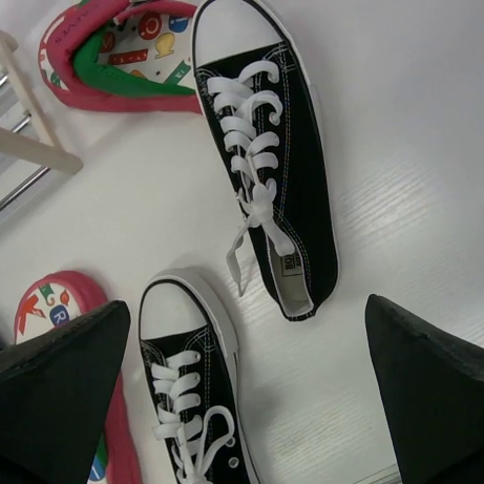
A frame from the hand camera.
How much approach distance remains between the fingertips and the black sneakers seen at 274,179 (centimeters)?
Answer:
14.9 cm.
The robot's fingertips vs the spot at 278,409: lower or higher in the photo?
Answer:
Higher.
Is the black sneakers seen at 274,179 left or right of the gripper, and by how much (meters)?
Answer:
Right by 0.016 m.
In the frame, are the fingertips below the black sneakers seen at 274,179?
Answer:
Yes.
